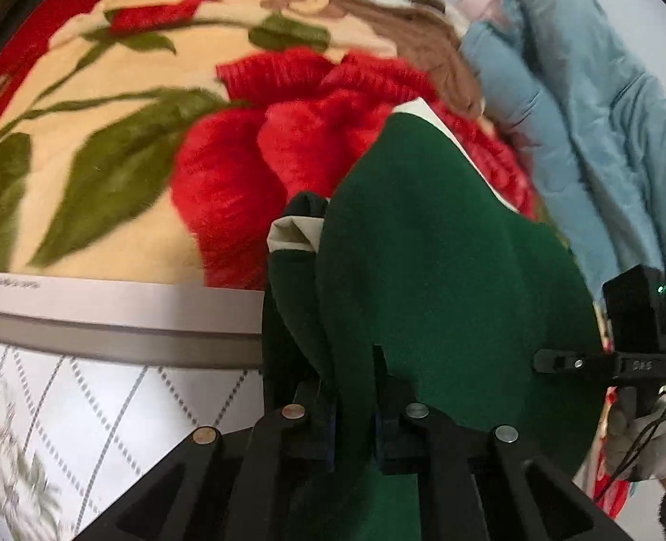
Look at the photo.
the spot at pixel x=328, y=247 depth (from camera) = 109 mm
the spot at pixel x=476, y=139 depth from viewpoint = 335 mm
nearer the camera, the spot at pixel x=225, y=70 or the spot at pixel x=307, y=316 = the spot at pixel x=307, y=316
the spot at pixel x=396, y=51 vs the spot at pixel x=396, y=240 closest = the spot at pixel x=396, y=240
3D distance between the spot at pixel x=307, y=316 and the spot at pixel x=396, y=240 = 45 mm
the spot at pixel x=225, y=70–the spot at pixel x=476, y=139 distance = 320 mm
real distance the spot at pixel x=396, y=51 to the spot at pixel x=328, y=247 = 386 mm
